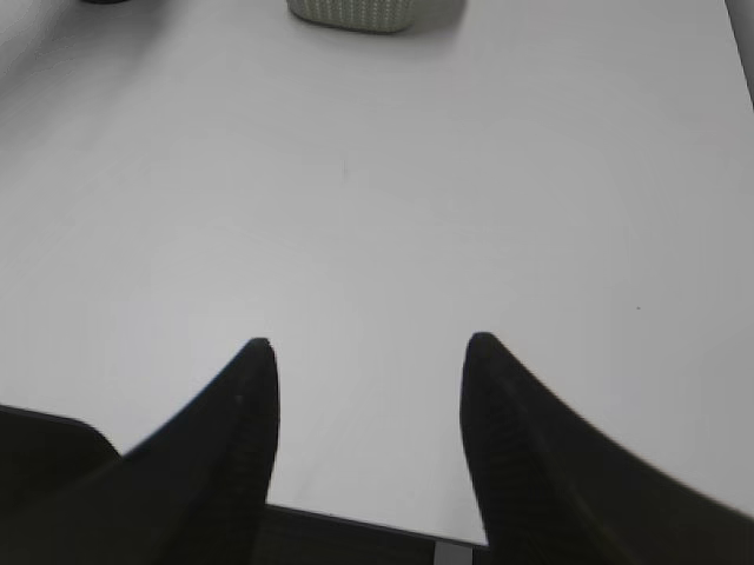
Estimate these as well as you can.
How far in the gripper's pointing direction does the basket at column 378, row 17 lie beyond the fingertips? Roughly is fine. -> The basket at column 378, row 17: 17 inches.
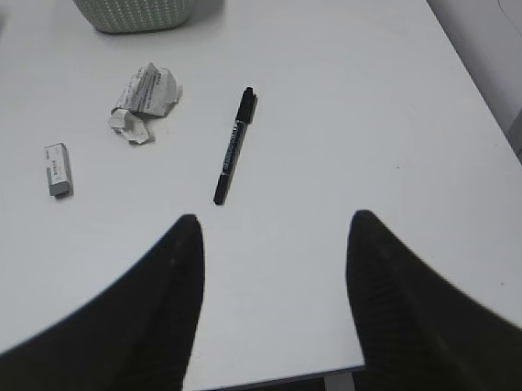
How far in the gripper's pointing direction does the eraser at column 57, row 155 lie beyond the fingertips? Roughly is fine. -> The eraser at column 57, row 155: 11 inches.
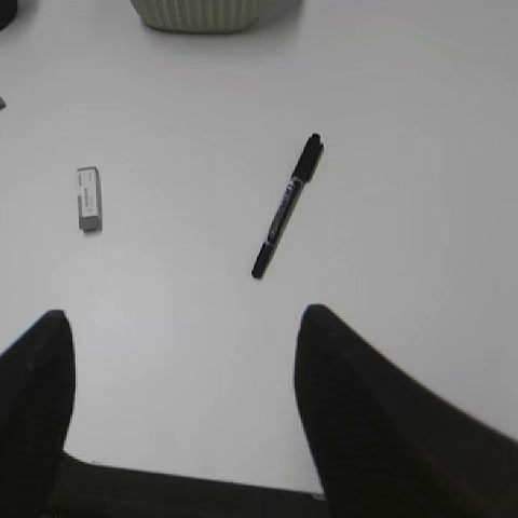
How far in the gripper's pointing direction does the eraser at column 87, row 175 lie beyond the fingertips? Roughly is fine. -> The eraser at column 87, row 175: 12 inches.
